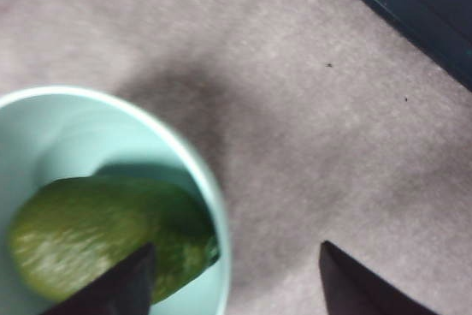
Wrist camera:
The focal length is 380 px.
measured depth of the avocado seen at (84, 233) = 139 mm
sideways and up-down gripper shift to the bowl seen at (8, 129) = 87 mm to the left, 31 mm up
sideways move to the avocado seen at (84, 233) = 55 mm to the left
